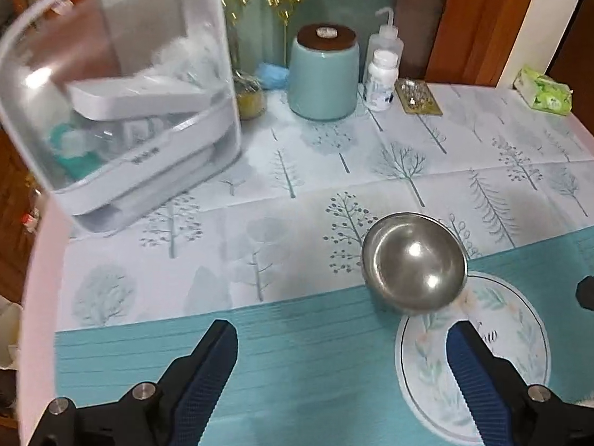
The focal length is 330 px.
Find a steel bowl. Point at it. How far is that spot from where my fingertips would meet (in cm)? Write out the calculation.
Where the fingertips would meet: pixel (337, 325), depth ≈ 13.1 cm
Steel bowl: pixel (413, 260), depth ≈ 34.1 cm
Forward = object depth - fingertip depth = 34.1 - 13.1 = 21.0 cm
Right of the fingertips ≈ 7.9 cm
Down from the fingertips ≈ -1.3 cm
Distance = sqrt(forward^2 + right^2 + down^2) = sqrt(21.0^2 + 7.9^2 + (-1.3)^2) = 22.5 cm
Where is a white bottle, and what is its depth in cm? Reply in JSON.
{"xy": [383, 72], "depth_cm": 45.7}
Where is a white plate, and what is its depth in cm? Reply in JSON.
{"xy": [501, 315], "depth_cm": 34.8}
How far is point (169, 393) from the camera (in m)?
0.07
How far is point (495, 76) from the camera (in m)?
0.61
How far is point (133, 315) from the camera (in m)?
0.31
